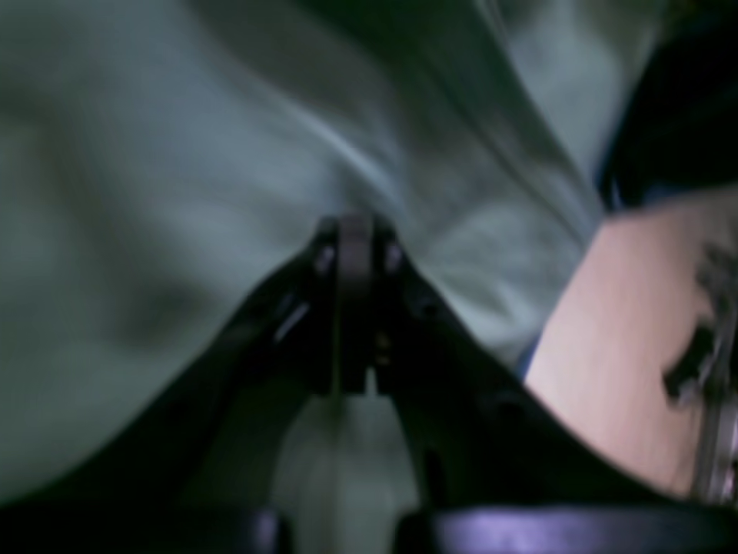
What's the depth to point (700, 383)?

59.6 in

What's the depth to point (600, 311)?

54.5 in

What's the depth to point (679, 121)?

27.8 in

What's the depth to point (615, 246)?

57.5 in

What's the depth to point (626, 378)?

55.4 in

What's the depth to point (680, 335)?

61.8 in

